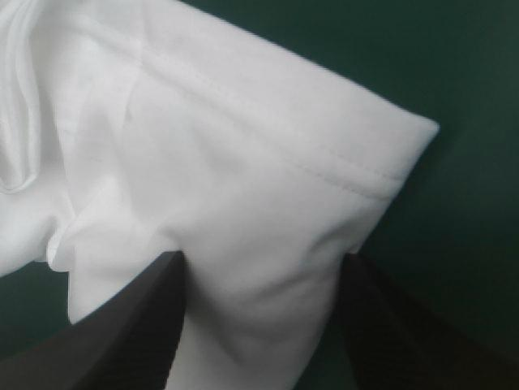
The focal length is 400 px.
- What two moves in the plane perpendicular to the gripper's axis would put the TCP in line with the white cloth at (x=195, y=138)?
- Left 0.020 m, then up 0.041 m.
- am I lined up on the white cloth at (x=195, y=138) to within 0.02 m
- No
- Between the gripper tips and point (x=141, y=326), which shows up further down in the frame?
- Point (x=141, y=326).
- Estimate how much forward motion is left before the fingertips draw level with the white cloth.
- Roughly 0.015 m.
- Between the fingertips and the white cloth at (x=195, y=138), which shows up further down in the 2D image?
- The fingertips.
